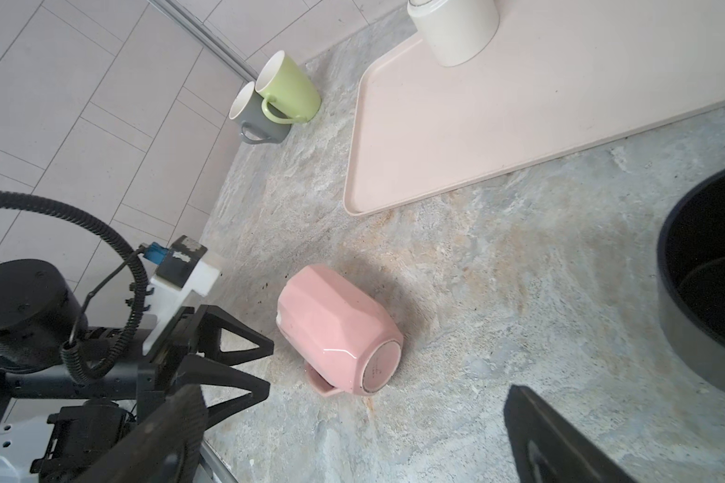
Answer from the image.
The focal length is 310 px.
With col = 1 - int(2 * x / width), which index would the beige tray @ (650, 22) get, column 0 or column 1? column 0
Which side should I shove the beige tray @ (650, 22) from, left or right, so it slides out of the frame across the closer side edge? left
